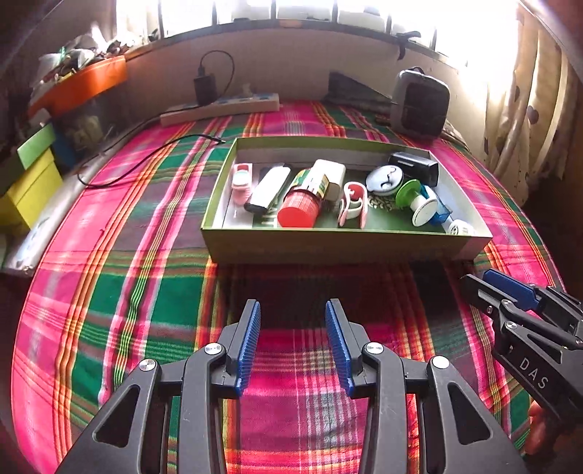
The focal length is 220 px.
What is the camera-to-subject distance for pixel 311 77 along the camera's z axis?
0.42 meters

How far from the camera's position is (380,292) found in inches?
5.90

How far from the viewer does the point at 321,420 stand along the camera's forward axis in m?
0.10

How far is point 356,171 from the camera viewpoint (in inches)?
9.46

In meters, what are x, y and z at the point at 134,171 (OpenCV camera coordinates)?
(-0.227, -0.111, 0.255)

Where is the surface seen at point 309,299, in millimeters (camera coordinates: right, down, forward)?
(12, 35, 146)

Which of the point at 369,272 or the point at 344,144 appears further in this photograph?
the point at 344,144

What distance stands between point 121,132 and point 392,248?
618 mm

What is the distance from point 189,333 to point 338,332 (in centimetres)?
9.6

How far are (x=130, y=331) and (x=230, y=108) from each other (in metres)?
0.42

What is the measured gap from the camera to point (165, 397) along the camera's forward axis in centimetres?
6.0

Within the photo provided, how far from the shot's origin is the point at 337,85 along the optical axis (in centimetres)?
42.5

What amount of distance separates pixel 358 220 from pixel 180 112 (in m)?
0.42

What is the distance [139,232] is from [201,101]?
34.8cm

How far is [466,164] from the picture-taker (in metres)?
0.31

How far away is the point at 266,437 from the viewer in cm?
9.0

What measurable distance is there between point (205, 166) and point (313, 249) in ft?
0.60

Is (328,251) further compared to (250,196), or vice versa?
(250,196)

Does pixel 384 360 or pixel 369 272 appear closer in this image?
pixel 384 360

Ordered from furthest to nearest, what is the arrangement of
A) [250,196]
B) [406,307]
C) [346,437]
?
1. [250,196]
2. [406,307]
3. [346,437]

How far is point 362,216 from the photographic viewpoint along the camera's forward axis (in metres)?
0.18

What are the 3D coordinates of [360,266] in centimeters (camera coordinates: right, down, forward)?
(5.2, 1.4, 16.3)

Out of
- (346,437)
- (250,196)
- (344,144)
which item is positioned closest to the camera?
(346,437)
